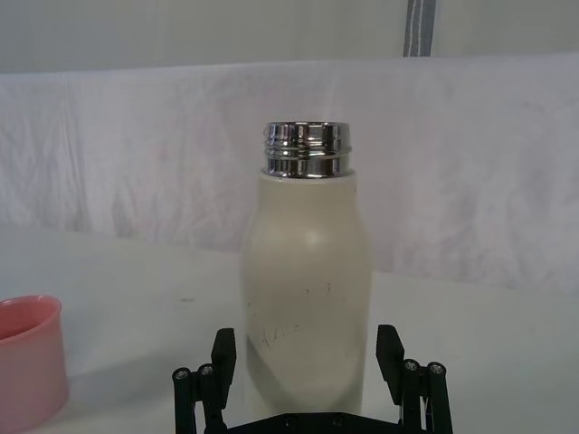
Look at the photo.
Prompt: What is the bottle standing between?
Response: The bottle is between the two black gripper fingers.

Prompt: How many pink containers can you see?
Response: There is one pink container.

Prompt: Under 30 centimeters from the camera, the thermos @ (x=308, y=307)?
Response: yes

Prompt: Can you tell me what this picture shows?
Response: A cream-coloured bottle with a shiny metal neck stands on a white surface between the black fingers of a gripper, with a pink cup at the left edge and white fabric behind.

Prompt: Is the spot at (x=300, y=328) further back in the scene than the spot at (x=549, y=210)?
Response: no

